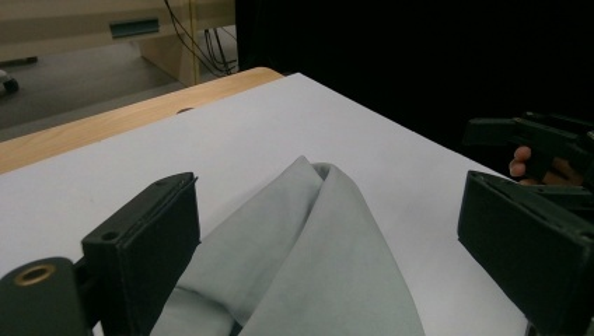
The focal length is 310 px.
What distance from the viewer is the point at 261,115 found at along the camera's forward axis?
1.637ft

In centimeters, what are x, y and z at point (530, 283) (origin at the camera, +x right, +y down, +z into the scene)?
(5.6, 2.8, 7.3)

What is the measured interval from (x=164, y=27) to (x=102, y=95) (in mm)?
458

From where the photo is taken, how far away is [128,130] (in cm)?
44.7

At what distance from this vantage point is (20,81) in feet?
4.779

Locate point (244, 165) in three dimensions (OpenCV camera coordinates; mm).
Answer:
(-70, -3, 403)

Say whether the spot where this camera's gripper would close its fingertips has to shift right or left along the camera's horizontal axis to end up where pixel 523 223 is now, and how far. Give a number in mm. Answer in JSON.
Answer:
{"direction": "right", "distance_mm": 46}

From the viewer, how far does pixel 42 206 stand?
31.0 centimetres

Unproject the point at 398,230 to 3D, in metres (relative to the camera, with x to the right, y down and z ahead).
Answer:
(0.118, 0.072, 0.354)

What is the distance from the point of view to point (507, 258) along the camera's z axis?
80 mm

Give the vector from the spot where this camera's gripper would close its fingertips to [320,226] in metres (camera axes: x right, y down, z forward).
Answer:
(0.007, 0.035, 0.110)

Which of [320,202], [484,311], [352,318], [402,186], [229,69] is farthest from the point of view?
[229,69]

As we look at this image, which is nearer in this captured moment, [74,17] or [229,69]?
[74,17]

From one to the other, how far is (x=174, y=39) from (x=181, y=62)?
11.3cm

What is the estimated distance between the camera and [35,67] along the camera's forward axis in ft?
5.175

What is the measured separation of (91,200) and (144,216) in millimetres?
326

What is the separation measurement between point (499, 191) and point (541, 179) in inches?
9.75

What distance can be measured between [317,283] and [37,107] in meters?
1.655

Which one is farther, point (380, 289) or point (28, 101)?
point (28, 101)

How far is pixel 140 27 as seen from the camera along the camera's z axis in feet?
4.300

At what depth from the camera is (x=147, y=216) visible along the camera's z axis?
62mm

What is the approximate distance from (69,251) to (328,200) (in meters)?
0.244

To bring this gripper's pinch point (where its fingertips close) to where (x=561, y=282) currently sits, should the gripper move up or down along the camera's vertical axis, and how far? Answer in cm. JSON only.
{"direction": "down", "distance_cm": 1.7}

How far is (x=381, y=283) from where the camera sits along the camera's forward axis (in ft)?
0.696

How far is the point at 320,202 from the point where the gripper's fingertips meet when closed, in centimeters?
12.8

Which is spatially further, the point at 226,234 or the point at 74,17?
the point at 74,17

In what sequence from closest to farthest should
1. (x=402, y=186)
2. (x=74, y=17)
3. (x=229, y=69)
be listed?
(x=402, y=186) → (x=74, y=17) → (x=229, y=69)
